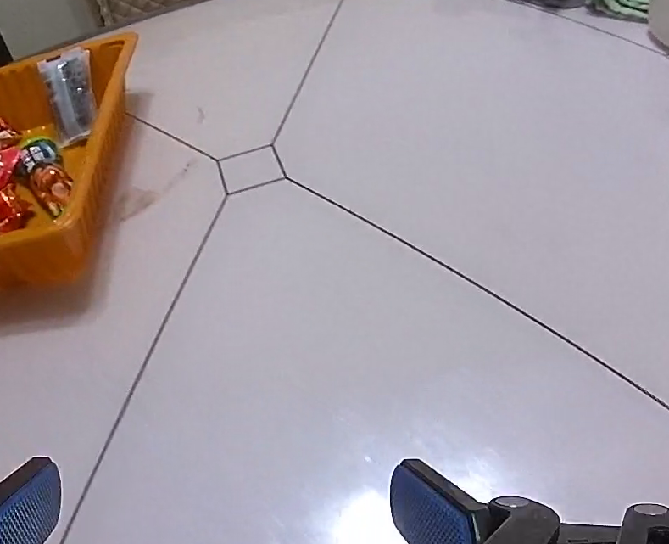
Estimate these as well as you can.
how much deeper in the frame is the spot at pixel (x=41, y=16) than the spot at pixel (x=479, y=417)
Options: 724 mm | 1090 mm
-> 1090 mm
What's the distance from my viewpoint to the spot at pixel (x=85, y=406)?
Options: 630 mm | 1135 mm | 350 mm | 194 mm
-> 350 mm
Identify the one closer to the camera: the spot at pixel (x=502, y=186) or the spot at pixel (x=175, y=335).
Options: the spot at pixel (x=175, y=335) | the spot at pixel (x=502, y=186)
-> the spot at pixel (x=175, y=335)
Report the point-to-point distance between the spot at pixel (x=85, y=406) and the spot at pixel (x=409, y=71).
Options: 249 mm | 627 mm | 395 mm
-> 395 mm
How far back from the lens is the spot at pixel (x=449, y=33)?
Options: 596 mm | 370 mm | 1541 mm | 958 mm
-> 596 mm
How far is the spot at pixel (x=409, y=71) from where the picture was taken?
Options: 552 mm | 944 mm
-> 552 mm
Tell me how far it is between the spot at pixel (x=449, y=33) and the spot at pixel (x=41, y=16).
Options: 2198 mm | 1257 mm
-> 1257 mm
